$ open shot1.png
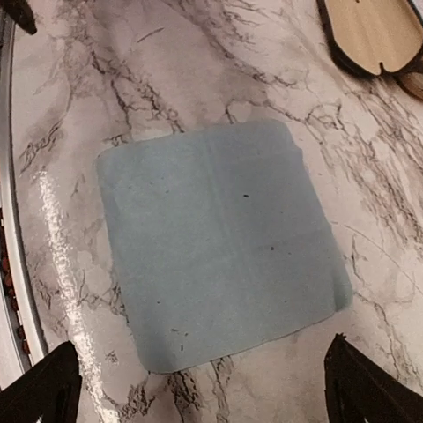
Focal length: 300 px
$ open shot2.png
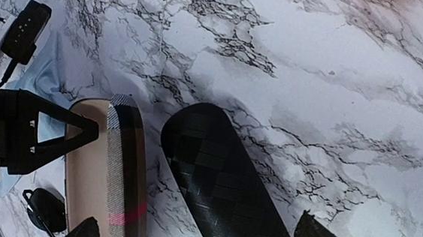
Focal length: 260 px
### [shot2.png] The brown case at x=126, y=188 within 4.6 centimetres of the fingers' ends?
no

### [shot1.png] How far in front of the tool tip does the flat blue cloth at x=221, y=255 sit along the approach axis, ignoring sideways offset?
Counting only the direction the gripper points, the flat blue cloth at x=221, y=255 is ahead of the jaw tips by 8.3 centimetres.

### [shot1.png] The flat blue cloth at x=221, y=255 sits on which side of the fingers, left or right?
The side of the gripper that the flat blue cloth at x=221, y=255 is on is the right.

